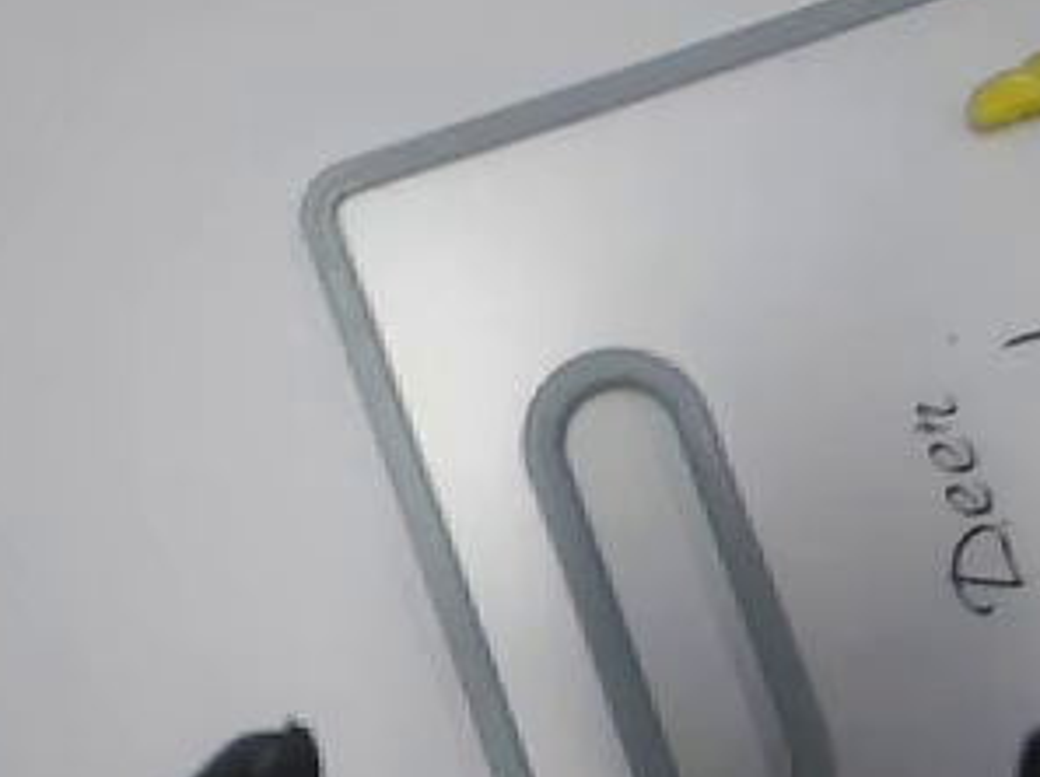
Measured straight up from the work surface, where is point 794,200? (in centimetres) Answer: roughly 0.0 cm
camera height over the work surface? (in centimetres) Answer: roughly 36.1 cm
